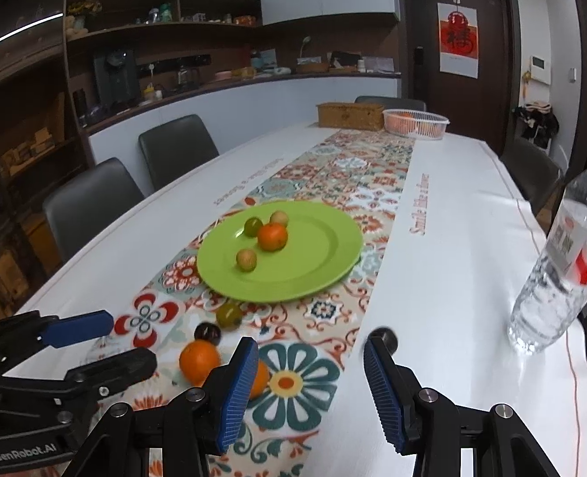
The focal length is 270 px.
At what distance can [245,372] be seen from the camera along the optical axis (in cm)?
9.5

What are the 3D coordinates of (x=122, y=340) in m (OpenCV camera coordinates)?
(-0.209, 0.115, 0.262)

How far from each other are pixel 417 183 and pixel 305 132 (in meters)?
0.583

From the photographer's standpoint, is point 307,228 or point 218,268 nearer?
point 218,268

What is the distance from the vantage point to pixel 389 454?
0.144 metres

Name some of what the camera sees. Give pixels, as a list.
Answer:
- water bottle [571,266]

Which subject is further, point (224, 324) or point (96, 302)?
point (96, 302)

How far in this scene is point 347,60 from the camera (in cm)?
178.8

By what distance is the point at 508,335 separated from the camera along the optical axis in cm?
20.7

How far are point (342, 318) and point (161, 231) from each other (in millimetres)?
373

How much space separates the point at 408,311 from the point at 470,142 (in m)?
0.927

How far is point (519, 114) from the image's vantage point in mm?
1328

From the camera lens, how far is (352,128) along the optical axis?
992 millimetres

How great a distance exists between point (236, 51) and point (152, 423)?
255.7cm

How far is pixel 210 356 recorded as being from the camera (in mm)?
208

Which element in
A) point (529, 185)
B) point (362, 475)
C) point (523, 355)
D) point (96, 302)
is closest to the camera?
point (362, 475)

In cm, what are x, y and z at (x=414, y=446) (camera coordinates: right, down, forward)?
(3.4, 5.9, 5.5)

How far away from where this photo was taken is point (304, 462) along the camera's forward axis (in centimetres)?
14.9
